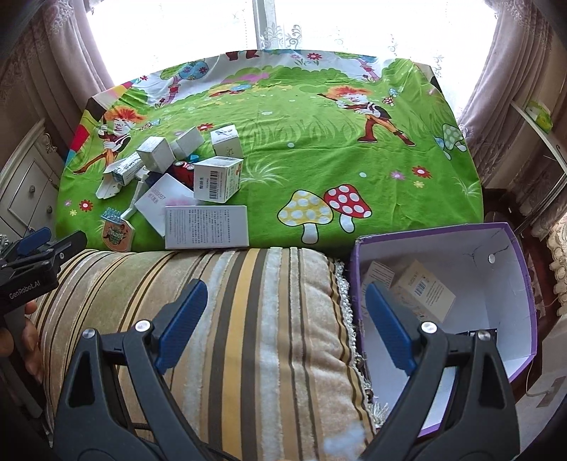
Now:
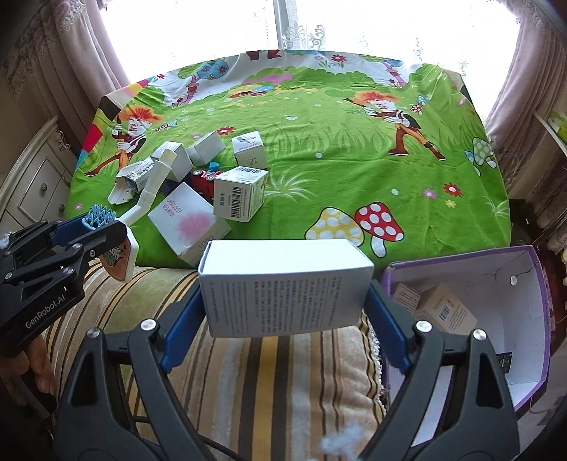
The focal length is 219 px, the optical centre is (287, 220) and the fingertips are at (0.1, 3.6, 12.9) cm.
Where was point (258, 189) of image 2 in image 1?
[233, 174]
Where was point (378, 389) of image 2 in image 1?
[353, 355]
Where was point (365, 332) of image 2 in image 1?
[336, 300]
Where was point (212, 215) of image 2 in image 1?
[193, 199]
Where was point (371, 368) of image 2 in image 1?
[344, 333]
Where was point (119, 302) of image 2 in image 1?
[106, 280]
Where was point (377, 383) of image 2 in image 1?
[351, 349]
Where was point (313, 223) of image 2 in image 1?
[285, 204]
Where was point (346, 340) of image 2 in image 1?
[314, 303]
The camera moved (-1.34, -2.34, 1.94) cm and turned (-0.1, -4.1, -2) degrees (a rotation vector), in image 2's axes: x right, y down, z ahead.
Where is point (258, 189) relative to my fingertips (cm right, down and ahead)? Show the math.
Match in image 1: (233, 174)
Lens distortion: too large to triangulate
Estimated depth ≈ 22.4 cm
Right of the camera = (x - centre x) · depth / focal length = (258 - 287) · 22.4 / 219 = -3.0 cm
Down from the camera = (y - centre y) · depth / focal length = (189 - 220) · 22.4 / 219 = -3.2 cm
From the fingertips = (right, down, depth) - fingertips = (-3.0, -3.2, 22.4) - (0.1, 3.6, 12.9) = (-3.1, -6.8, 9.5) cm
Between the fingers? no
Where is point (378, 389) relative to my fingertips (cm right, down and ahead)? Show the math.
Match in image 1: (353, 355)
Lens distortion: too large to triangulate
Estimated depth ≈ 11.8 cm
Right of the camera ≈ 7.0 cm
Down from the camera ≈ 12.9 cm
From the fingertips = (right, down, depth) - fingertips = (7.0, 12.9, 11.8) - (0.1, 3.6, 12.9) = (6.9, 9.3, -1.1) cm
Between the fingers? no
